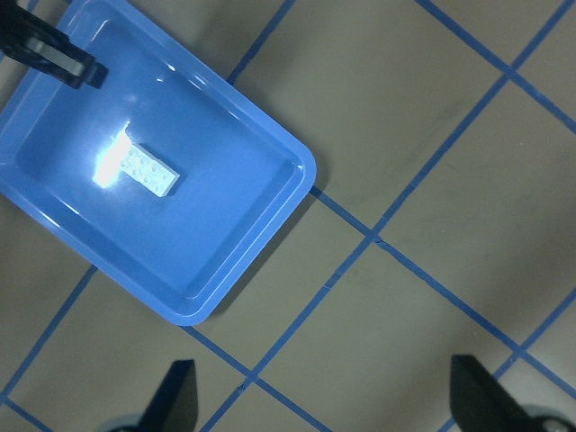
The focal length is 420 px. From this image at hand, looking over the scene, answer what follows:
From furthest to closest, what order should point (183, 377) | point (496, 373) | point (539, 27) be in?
point (496, 373), point (539, 27), point (183, 377)

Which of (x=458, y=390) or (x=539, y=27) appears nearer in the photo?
(x=458, y=390)

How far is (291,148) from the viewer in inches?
18.39

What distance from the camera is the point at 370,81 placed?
48.1 cm

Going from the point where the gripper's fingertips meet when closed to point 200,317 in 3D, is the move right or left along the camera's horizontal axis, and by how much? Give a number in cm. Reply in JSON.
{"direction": "left", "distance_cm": 12.0}

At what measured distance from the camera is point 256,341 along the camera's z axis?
0.539m

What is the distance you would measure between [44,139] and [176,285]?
0.242 metres

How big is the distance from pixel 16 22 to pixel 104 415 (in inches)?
19.75

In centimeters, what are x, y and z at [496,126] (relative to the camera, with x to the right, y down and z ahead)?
(23.7, -10.3, 48.1)

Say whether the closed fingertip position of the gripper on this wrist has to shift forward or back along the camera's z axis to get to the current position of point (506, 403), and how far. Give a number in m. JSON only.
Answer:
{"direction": "back", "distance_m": 0.048}

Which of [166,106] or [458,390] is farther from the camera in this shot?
[166,106]

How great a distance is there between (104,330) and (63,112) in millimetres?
281

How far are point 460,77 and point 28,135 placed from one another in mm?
519

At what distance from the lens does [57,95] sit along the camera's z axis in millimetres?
503

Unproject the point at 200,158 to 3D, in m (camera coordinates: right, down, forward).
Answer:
(-0.108, -0.069, 0.506)

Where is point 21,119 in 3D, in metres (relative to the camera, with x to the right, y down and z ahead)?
(-0.318, -0.115, 0.493)

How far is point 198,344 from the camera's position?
1.785ft

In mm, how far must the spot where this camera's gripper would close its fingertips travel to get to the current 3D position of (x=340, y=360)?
402

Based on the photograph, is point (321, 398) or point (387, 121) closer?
point (387, 121)

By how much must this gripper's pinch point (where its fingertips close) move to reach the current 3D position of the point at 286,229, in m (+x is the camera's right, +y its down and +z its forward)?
(-0.016, -0.042, 0.354)

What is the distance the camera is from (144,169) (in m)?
0.491

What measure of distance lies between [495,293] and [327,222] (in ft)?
0.734

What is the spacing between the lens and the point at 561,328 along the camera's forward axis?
20.24 inches

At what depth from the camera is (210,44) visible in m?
0.485

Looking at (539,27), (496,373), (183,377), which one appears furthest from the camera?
(496,373)

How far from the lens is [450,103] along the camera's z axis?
48.0cm

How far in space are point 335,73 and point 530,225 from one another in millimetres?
293
